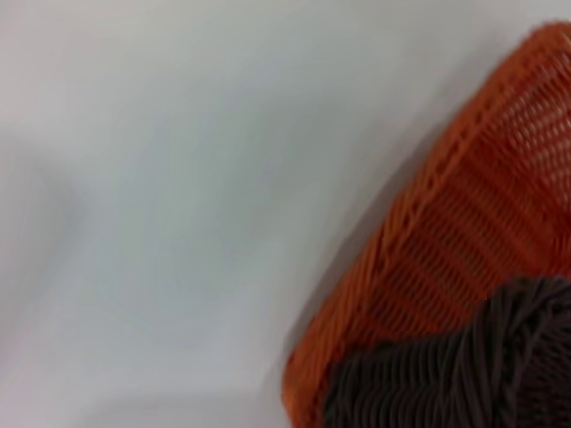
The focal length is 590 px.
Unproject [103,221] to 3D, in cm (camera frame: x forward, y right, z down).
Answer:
(30.4, -9.3, 0.4)

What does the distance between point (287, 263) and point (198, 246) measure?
0.056 meters

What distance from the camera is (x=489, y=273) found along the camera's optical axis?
0.410 metres

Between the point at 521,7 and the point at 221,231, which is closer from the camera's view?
the point at 221,231

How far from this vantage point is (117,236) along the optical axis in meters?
0.307

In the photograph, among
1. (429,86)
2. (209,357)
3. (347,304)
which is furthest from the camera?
(429,86)

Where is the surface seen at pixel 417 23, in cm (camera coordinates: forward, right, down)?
(41.1, 9.1, -13.1)

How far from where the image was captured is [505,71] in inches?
12.89

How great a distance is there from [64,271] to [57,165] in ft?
0.172

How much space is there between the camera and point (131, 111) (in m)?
0.315

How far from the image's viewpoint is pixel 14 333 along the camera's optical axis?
282mm

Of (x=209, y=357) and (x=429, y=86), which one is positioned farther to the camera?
(x=429, y=86)

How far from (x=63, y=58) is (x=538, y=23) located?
355 mm

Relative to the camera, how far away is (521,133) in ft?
1.359

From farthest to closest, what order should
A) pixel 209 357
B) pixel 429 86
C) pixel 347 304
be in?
pixel 429 86 → pixel 209 357 → pixel 347 304

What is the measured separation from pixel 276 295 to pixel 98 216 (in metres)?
0.110

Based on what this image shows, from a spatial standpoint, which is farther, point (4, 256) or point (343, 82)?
point (343, 82)

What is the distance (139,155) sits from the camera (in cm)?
31.5

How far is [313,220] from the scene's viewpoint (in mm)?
361

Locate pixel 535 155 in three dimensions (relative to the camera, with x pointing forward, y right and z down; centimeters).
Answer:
(42.2, 17.7, -4.1)

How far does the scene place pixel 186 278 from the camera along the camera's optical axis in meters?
0.322

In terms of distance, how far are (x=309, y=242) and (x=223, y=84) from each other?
4.17 inches

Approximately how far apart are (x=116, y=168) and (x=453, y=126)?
177 millimetres
